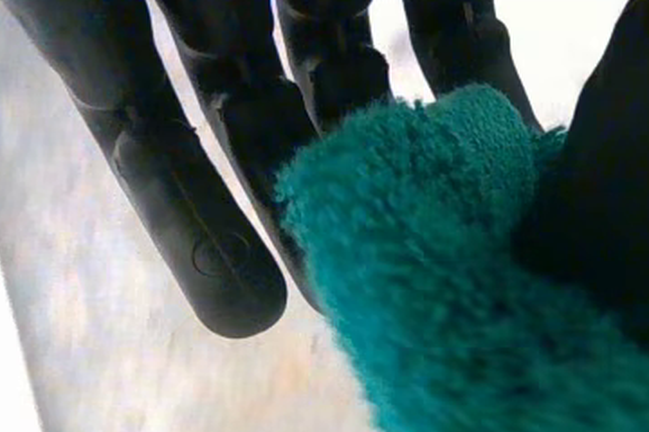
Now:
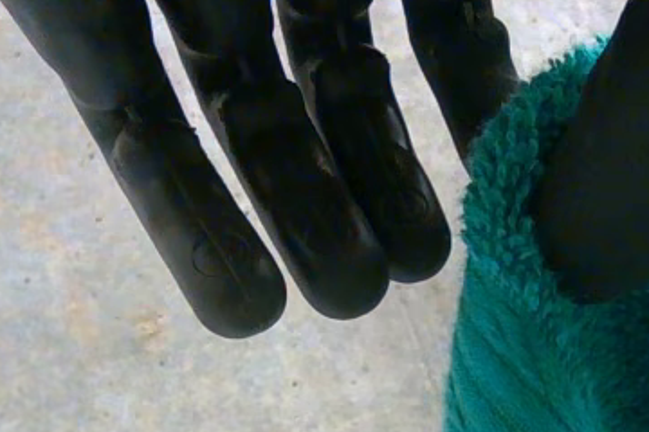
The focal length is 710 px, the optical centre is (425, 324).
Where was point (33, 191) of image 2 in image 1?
out of view
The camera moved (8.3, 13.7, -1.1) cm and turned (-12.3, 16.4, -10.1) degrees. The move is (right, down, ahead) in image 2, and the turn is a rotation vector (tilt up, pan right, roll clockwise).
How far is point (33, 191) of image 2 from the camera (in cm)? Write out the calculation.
Match in image 1: out of view, so can't triangulate
Depth by eye ≈ 64.9 cm
